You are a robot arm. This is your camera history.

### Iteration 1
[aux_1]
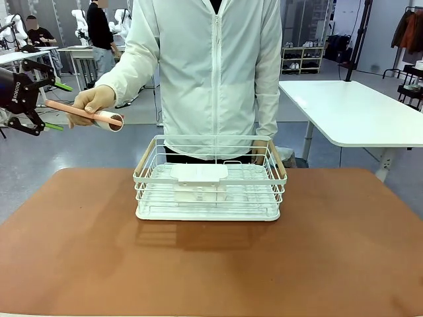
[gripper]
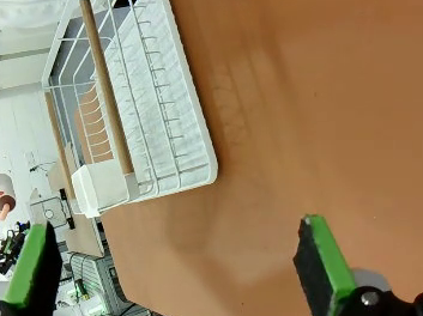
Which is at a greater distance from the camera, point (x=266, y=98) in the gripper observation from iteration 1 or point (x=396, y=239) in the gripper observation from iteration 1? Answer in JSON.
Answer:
{"value": "point (x=266, y=98) in the gripper observation from iteration 1"}
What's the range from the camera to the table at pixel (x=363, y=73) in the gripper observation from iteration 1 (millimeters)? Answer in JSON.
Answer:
{"value_mm": 360}

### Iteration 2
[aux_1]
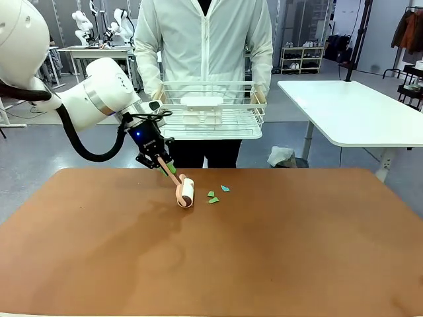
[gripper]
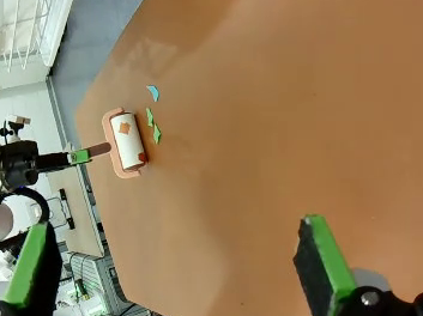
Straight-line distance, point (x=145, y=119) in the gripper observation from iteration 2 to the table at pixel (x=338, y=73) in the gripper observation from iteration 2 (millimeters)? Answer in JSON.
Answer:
{"value_mm": 517}
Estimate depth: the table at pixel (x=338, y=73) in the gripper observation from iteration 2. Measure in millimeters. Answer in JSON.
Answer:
{"value_mm": 386}
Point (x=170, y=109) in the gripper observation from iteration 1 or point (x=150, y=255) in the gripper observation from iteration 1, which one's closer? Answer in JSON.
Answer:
{"value": "point (x=170, y=109) in the gripper observation from iteration 1"}
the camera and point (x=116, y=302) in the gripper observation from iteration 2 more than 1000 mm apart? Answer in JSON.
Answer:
{"value": true}
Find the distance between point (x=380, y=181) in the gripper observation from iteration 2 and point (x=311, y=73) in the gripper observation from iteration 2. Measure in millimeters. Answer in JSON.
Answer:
{"value_mm": 126}
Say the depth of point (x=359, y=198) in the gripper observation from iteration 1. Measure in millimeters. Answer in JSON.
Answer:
{"value_mm": 396}
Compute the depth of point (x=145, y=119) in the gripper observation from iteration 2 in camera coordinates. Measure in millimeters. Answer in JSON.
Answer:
{"value_mm": 840}
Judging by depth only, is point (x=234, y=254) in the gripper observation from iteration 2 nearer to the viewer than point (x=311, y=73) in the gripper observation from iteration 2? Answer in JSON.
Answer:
{"value": false}
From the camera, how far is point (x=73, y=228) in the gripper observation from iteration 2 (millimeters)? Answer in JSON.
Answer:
{"value_mm": 2697}
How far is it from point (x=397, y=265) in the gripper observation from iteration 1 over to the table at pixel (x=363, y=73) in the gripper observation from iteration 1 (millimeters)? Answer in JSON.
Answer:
{"value_mm": 175}
